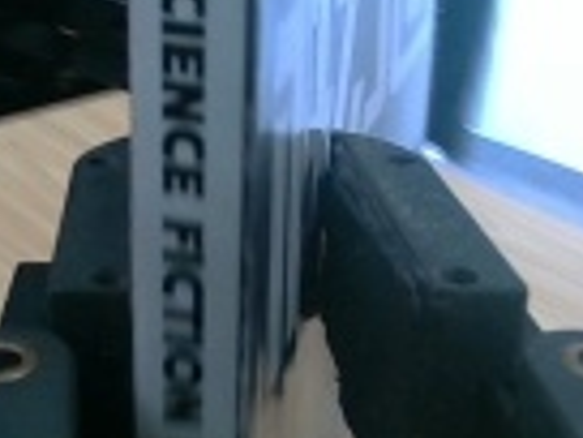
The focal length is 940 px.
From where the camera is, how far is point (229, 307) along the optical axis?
0.212 ft

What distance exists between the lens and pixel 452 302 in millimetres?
73

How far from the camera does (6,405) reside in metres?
0.062

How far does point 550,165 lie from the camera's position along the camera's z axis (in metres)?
2.065

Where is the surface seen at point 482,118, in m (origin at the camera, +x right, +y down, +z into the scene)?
(0.415, -0.228, 2.138)

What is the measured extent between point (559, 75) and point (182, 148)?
2039 millimetres

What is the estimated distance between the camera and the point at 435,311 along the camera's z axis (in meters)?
0.073

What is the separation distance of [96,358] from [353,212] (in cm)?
2.8

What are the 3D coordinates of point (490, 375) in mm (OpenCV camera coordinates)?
(15, 12, 75)

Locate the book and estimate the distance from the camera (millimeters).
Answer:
[190, 178], 61 millimeters

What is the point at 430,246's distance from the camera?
7.9 centimetres

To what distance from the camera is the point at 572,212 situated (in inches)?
79.64

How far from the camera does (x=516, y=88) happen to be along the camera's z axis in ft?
6.786
